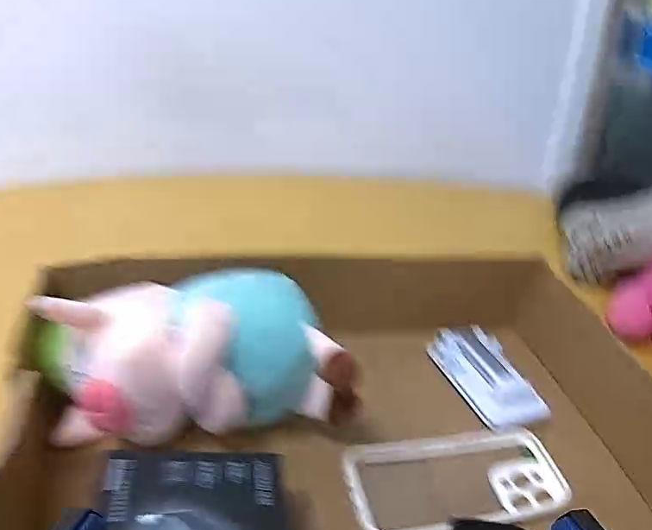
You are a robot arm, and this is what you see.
Which is at a greater distance from the camera, the plush pig at (187,362) or the spot at (397,145)? The spot at (397,145)
between the spot at (170,15) and the spot at (627,433) which is further from camera The spot at (170,15)
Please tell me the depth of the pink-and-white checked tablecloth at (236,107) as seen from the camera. No pink-and-white checked tablecloth in view, so I can't say.
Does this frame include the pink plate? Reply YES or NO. NO
